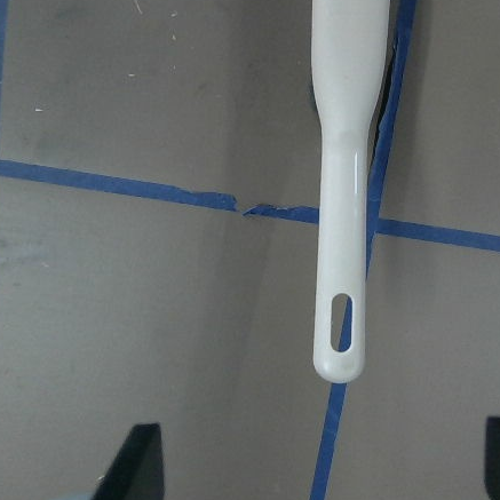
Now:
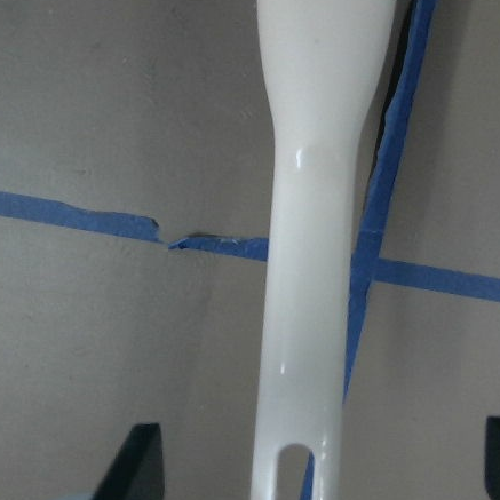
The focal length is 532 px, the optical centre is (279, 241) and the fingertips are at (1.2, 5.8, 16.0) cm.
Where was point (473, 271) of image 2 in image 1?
[438, 225]
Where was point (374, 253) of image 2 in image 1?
[375, 215]
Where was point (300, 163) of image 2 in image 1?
[338, 142]
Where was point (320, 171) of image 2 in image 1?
[350, 148]
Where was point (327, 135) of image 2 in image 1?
[353, 124]
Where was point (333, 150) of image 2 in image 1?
[357, 134]
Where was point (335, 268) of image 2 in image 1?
[360, 209]
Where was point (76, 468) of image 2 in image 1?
[170, 378]
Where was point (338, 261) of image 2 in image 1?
[361, 205]
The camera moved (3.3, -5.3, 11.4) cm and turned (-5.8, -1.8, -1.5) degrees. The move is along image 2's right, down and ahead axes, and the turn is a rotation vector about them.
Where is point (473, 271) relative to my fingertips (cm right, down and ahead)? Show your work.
Same point in image 1: (438, 225)
Lens distortion: small
With the camera's turn undone = (438, 225) rotated by (5.8, 1.8, 1.5) degrees = (459, 175)
Disparity in y = 175 - 271 = -96 px
Pixels from centre = 175 - 241 = -66 px
Depth = (focal length * move down - pixels from centre * move ahead) / disparity = (532 * (-5.3) - (-66) * 11.4) / (-96) = (-2819.6 - (-752.4)) / (-96) = -2067.2 / (-96) = 21.5 cm
Right of the camera = (x - centre x) * depth / focal length = (473 - 279) * 21.5 / 532 = 7.8 cm
Down from the camera = (y - centre y) * depth / focal length = (271 - 241) * 21.5 / 532 = 1.2 cm
Offset = (right, down, depth) - fingertips = (7.8, 1.2, 21.5) - (1.2, 5.8, 16.0) = (6.6, -4.6, 5.5) cm
Is that point where the fingertips would close? no
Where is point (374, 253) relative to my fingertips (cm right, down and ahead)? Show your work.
Same point in image 1: (375, 215)
Lens distortion: small
With the camera's turn undone = (375, 215) rotated by (5.8, 1.8, 1.5) degrees = (395, 163)
Disparity in y = 163 - 253 = -90 px
Pixels from centre = 163 - 241 = -78 px
Depth = (focal length * move down - pixels from centre * move ahead) / disparity = (532 * (-5.3) - (-78) * 11.4) / (-90) = (-2819.6 - (-889.2)) / (-90) = -1930.4 / (-90) = 21.4 cm
Right of the camera = (x - centre x) * depth / focal length = (374 - 279) * 21.4 / 532 = 3.8 cm
Down from the camera = (y - centre y) * depth / focal length = (253 - 241) * 21.4 / 532 = 0.5 cm
Offset = (right, down, depth) - fingertips = (3.8, 0.5, 21.4) - (1.2, 5.8, 16.0) = (2.6, -5.3, 5.4) cm
Is that point where the fingertips would close? no
